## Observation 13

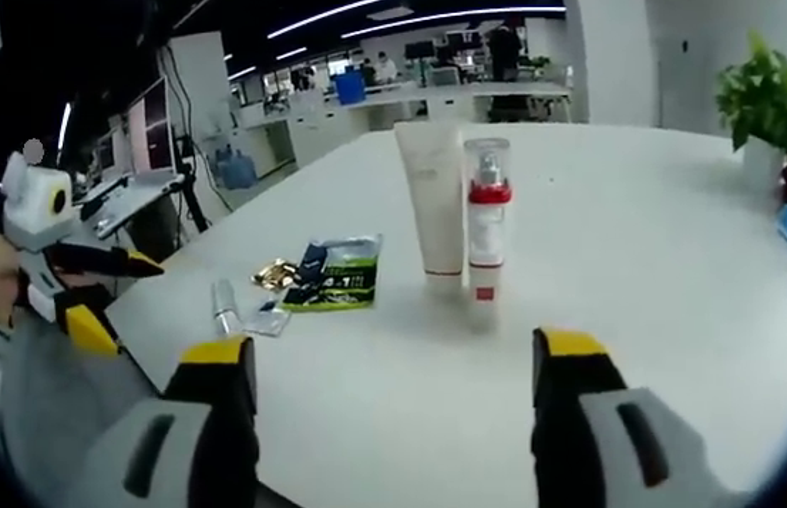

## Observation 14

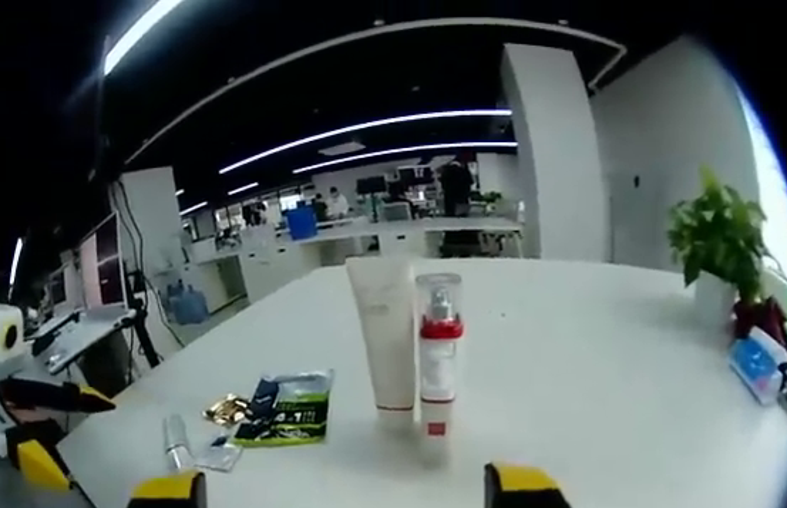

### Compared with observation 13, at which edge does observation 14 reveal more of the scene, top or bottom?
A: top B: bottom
A

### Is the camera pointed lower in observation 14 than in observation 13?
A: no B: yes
A

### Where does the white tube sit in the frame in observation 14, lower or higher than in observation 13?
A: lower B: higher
A

